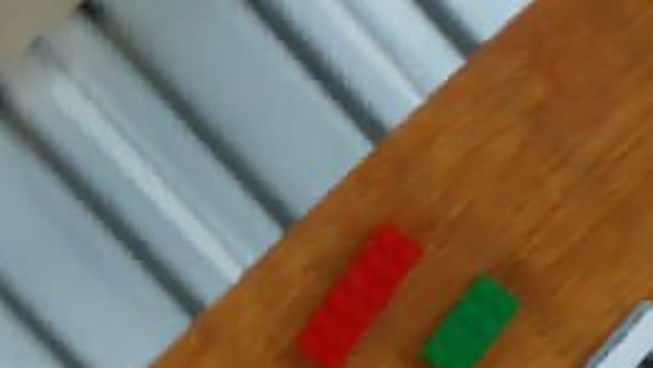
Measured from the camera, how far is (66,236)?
0.369m

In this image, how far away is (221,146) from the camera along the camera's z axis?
367mm

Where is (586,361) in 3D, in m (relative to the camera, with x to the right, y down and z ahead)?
(0.083, 0.057, 0.355)

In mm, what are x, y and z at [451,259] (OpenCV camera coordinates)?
(40, 24, 359)

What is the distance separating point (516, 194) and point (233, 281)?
9.5 centimetres

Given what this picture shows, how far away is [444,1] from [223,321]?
4.89 inches

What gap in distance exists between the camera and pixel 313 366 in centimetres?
36.0

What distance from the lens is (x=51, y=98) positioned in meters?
0.372

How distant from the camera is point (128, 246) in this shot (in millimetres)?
368

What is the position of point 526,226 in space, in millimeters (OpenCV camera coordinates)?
(64, 13, 358)

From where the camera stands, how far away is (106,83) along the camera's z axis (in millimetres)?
371

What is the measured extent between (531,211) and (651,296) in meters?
0.048

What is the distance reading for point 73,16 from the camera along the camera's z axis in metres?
0.372

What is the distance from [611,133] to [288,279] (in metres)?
0.114

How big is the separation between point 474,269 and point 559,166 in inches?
1.69

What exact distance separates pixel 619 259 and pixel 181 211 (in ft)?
0.463

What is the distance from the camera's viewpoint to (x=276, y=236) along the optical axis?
0.365 metres

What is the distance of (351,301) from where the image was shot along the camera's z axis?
1.143 feet
